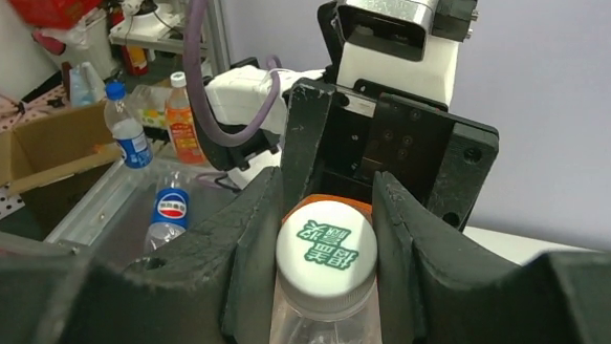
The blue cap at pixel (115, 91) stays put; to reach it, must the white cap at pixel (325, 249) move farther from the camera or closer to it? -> farther
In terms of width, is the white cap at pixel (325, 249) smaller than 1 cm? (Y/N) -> N
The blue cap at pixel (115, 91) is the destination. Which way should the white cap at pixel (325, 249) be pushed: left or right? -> left
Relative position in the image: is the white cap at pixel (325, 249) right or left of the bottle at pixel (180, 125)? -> right
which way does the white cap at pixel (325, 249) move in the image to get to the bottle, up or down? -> up
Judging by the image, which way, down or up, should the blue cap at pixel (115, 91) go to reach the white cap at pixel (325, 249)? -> down
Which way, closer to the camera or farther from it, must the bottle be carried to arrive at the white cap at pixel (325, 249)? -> closer
